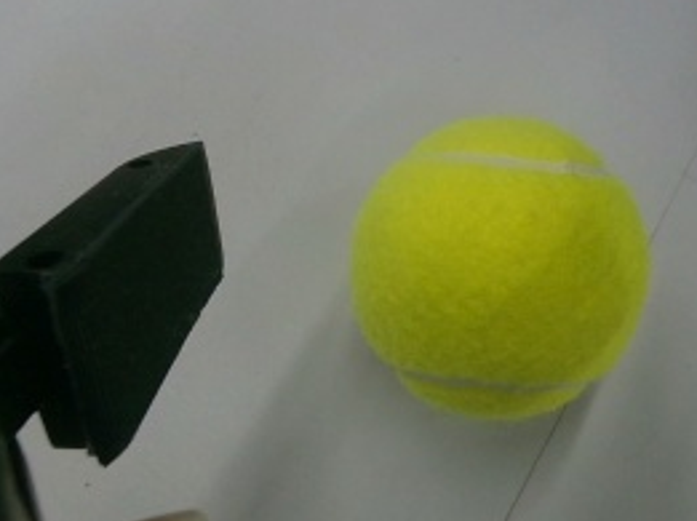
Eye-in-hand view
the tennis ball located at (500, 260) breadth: 5.7 cm
